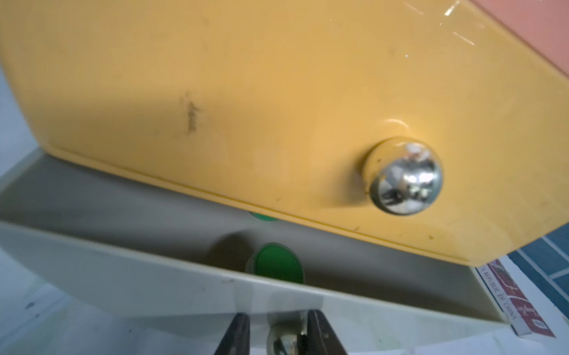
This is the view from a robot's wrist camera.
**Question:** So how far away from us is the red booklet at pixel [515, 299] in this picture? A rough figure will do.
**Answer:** The red booklet at pixel [515, 299] sits about 29 cm away.

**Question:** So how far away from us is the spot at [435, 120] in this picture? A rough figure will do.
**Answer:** The spot at [435, 120] sits about 7 cm away.

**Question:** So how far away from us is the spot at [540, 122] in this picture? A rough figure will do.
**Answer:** The spot at [540, 122] sits about 7 cm away.

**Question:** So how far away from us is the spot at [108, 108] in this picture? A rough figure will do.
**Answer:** The spot at [108, 108] sits about 6 cm away.

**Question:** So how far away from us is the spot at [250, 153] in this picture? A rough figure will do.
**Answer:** The spot at [250, 153] sits about 7 cm away.

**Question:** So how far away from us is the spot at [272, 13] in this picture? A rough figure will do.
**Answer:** The spot at [272, 13] sits about 5 cm away.

